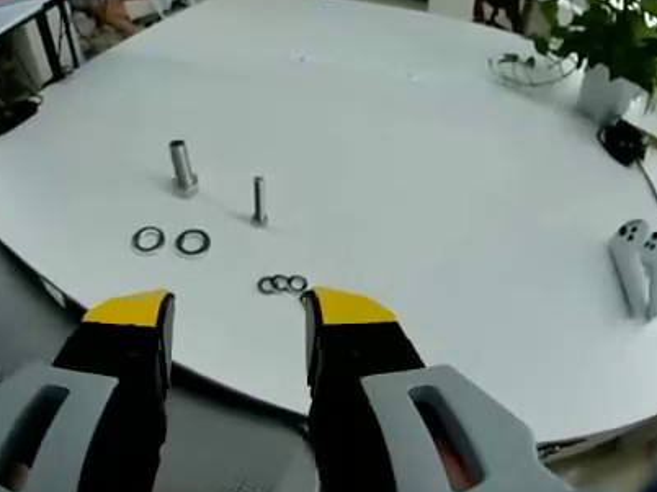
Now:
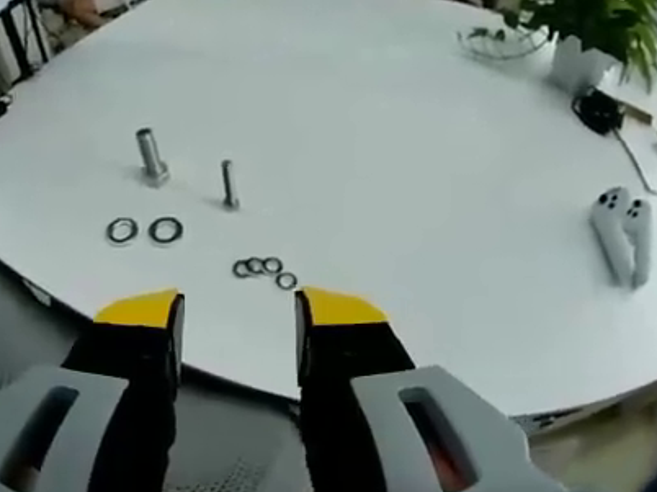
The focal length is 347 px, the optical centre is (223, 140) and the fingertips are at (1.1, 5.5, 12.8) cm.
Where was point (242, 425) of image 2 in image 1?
[254, 439]
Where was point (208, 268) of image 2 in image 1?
[233, 283]
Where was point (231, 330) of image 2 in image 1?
[251, 348]
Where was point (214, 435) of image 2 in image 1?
[226, 448]
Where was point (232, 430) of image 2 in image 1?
[243, 444]
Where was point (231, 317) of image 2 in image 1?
[253, 335]
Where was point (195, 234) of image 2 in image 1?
[222, 248]
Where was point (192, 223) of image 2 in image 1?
[219, 236]
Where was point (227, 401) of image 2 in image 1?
[242, 416]
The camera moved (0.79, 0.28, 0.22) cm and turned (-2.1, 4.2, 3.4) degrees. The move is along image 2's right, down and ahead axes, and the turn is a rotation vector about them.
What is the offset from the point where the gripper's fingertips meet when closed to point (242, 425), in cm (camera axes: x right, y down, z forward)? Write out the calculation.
Match in image 1: (254, 439)
Lens distortion: too large to triangulate
Depth by eye ≈ 18.5 cm
Right of the camera ≈ 1.4 cm
Down from the camera ≈ 20.4 cm
Offset = (right, down, depth) − fingertips = (1.4, 20.4, 18.5) − (1.1, 5.5, 12.8) = (0.3, 14.9, 5.7) cm
If I closed now, would that point be between the fingertips? no
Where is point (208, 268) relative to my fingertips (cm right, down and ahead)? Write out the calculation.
Match in image 1: (233, 283)
Lens distortion: small
With the camera's turn undone = (233, 283) rotated by (2.1, -4.2, -3.4) degrees = (216, 268)
Shift in x = 216 − 208 = 8 px, too small to triangulate
Depth by eye ≈ 30.3 cm
Right of the camera ≈ -1.4 cm
Down from the camera ≈ 11.8 cm
Offset = (right, down, depth) − fingertips = (-1.4, 11.8, 30.3) − (1.1, 5.5, 12.8) = (-2.5, 6.3, 17.5) cm
If I closed now, would that point be between the fingertips? no
